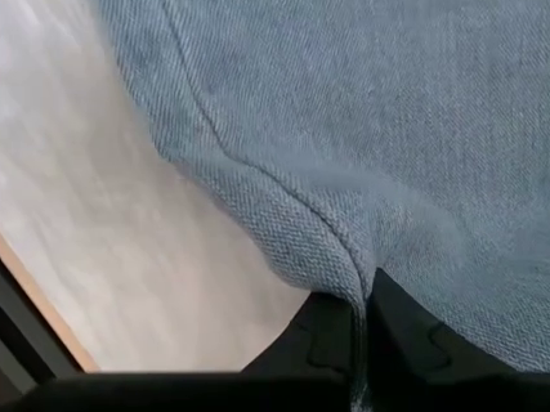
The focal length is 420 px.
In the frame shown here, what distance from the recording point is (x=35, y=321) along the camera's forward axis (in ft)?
0.451

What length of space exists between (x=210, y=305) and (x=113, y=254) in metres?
0.035

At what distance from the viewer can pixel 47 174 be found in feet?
0.403

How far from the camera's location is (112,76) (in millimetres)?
117

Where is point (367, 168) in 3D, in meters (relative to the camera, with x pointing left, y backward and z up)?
(-0.031, -0.136, 0.012)

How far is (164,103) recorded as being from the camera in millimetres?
120

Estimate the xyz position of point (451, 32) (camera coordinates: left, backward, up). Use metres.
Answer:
(-0.057, -0.131, 0.056)

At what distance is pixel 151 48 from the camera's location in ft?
0.380

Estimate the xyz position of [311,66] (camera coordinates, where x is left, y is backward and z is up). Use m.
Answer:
(-0.011, -0.128, 0.043)

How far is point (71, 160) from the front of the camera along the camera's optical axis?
0.123 metres

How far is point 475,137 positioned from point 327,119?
0.054m

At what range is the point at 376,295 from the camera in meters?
0.085

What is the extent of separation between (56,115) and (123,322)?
6.8 centimetres

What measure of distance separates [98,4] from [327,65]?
64 millimetres

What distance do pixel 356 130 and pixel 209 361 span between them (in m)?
0.096

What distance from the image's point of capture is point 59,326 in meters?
0.139

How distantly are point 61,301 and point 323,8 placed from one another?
0.398 feet

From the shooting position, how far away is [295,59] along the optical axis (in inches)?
4.99
